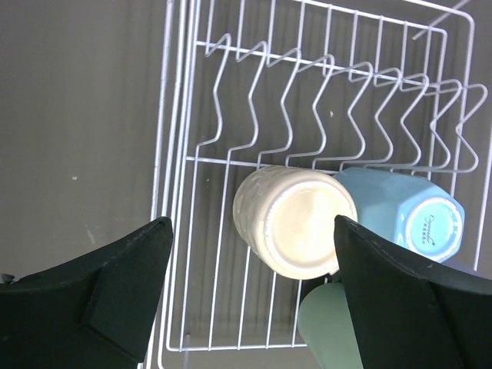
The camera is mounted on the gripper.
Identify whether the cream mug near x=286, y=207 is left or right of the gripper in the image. With respect to the fingers, the cream mug near x=286, y=207 is located on the right.
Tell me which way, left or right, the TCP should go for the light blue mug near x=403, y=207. Aligning the TCP with the light blue mug near x=403, y=207 requires a shift to the right.
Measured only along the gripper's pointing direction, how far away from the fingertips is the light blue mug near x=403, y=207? Looking down the gripper's axis, the fingertips are behind the light blue mug near x=403, y=207 by 4.3cm.
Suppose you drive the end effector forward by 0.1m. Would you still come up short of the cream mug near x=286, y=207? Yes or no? No
